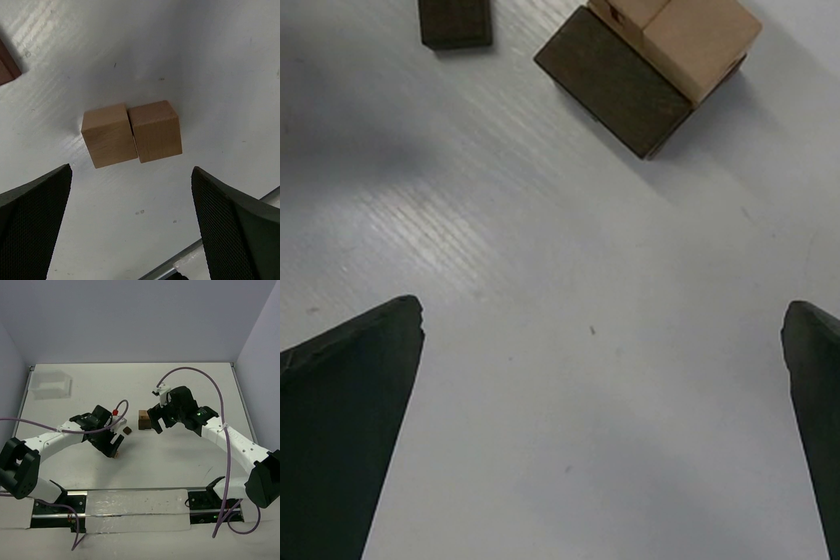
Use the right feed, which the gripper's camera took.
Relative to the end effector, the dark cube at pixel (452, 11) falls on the left.
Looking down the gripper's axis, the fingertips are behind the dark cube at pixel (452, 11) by 175 millimeters.
